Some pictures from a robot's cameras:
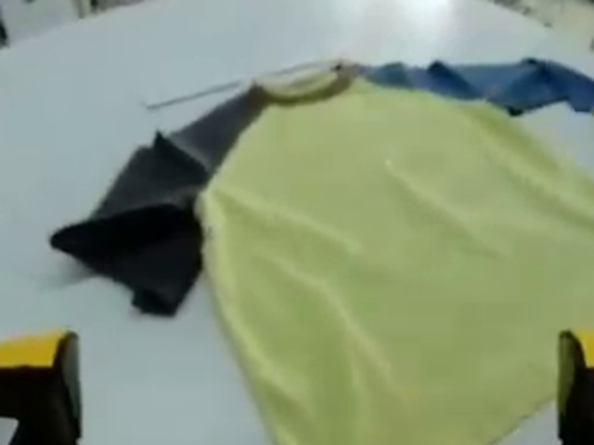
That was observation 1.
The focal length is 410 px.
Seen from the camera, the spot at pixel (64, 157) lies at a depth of 411 mm.
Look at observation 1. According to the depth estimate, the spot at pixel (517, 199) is 319 mm from the camera.
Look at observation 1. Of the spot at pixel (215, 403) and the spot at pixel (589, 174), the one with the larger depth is the spot at pixel (589, 174).
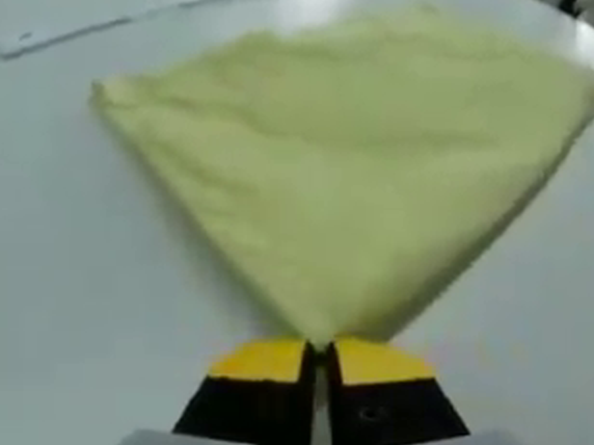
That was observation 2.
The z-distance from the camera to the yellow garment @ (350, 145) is 201 mm.
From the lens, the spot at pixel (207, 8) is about 334 mm away.
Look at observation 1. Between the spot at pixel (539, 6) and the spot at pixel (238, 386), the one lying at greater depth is the spot at pixel (539, 6).
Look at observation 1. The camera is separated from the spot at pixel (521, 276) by 266 mm.
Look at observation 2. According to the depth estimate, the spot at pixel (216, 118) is 209 mm from the camera.
